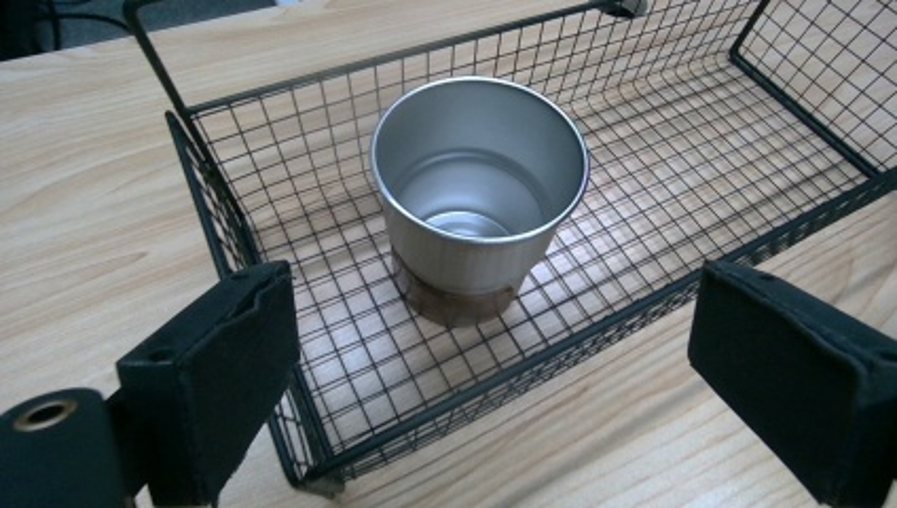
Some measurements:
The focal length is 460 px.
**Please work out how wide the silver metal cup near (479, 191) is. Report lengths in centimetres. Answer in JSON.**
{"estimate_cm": 7.7}

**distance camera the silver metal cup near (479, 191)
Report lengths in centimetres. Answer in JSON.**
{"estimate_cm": 23.6}

